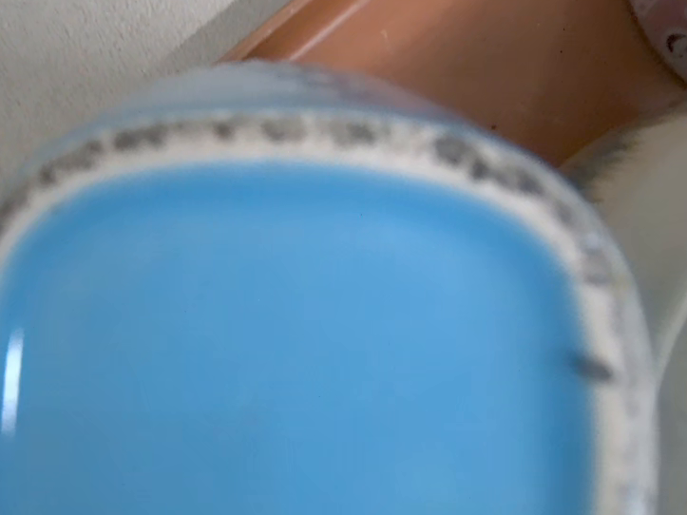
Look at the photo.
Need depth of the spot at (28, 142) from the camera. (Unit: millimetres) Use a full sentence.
The range from the camera to the spot at (28, 142) is 143 mm.

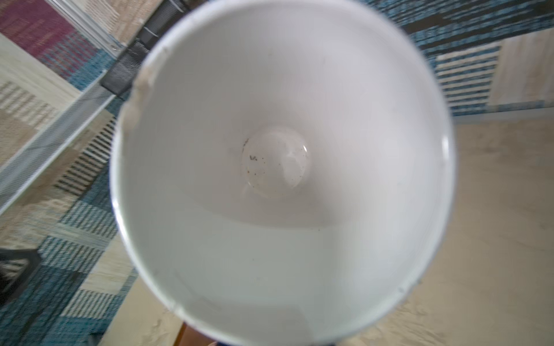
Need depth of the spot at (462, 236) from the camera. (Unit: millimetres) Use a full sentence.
The range from the camera to the spot at (462, 236) is 266 mm.

